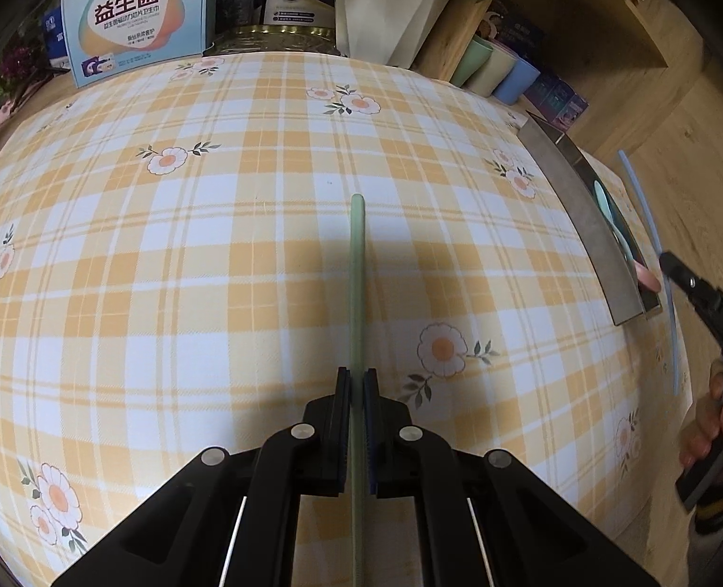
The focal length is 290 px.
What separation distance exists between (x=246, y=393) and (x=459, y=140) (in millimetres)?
275

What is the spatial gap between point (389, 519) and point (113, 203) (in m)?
0.242

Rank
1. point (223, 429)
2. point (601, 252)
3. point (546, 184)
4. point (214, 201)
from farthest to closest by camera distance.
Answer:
point (546, 184) > point (601, 252) > point (214, 201) > point (223, 429)

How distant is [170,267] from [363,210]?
11.6 cm

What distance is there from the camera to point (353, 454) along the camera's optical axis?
4.47 inches

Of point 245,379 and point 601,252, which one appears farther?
point 601,252

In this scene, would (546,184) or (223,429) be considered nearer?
(223,429)

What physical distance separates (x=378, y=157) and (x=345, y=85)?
0.125 metres

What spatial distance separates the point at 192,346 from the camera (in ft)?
0.381

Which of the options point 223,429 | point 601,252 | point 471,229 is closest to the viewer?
point 223,429

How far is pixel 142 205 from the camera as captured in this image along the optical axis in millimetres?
136

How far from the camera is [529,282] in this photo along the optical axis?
189mm

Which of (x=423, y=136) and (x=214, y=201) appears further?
(x=423, y=136)

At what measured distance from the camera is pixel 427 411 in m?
0.132

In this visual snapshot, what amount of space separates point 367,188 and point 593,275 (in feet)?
0.799

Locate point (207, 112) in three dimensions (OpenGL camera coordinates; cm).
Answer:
(-12.7, 15.2, -18.2)

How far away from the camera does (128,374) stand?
100mm

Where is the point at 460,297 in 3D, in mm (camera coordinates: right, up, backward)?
(59, -2, -165)

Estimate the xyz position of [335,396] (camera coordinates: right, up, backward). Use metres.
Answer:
(-0.009, -0.036, -0.098)

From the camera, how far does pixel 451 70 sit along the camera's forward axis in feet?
1.010

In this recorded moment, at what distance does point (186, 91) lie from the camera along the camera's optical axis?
0.192 metres

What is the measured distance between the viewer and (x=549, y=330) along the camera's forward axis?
6.95 inches

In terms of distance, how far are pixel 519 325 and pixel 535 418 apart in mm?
62
